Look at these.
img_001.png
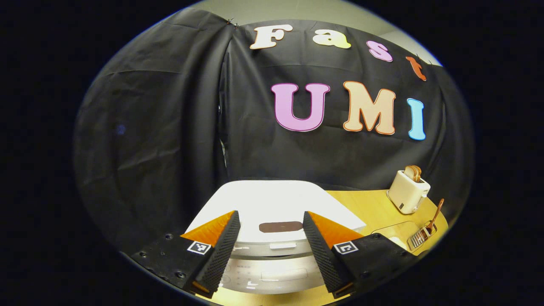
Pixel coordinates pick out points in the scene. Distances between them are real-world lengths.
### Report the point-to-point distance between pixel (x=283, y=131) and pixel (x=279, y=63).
457 mm

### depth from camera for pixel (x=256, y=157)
741 mm

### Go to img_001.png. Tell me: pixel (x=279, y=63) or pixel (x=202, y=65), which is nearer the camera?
pixel (x=202, y=65)

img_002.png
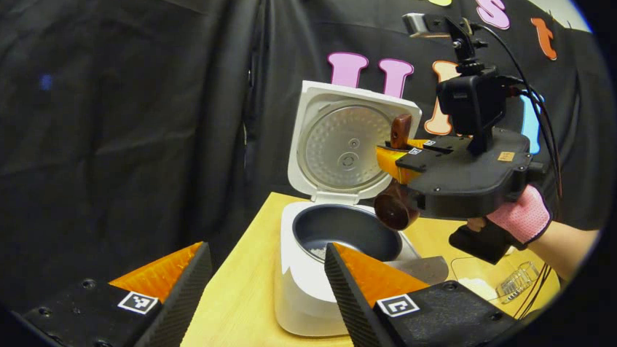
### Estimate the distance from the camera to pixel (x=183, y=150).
541 mm

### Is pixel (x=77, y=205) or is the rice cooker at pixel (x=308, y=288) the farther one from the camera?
pixel (x=77, y=205)

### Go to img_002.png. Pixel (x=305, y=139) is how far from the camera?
408 mm

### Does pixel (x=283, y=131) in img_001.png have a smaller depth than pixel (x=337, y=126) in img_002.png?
no

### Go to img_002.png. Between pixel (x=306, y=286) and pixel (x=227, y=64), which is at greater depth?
pixel (x=227, y=64)

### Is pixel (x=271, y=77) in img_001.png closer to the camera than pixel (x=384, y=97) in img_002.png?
no

